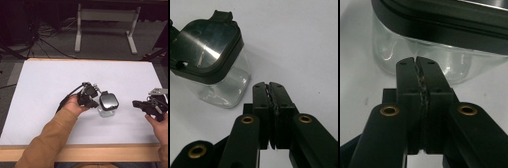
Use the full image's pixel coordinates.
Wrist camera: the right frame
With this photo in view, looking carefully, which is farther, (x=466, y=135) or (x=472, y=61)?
(x=472, y=61)

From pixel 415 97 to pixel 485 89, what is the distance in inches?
3.78

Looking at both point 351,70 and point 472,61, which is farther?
point 472,61

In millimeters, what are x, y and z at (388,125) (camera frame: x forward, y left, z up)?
(67, 11, -13)

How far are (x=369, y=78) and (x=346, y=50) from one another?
1.00 inches

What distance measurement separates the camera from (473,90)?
0.163 m

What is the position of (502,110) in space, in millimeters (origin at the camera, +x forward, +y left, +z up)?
(165, -55, -19)

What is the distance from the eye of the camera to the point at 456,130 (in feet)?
0.224

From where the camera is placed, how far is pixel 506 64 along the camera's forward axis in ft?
0.566

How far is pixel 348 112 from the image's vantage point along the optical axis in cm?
13.8

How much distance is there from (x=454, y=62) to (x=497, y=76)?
1.38 inches

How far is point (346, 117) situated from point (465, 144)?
0.097 m

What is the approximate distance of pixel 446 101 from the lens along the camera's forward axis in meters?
0.082

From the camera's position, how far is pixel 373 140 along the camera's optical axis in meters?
0.060

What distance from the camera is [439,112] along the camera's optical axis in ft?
0.267

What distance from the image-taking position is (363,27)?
0.152 m

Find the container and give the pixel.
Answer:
[467, 13]
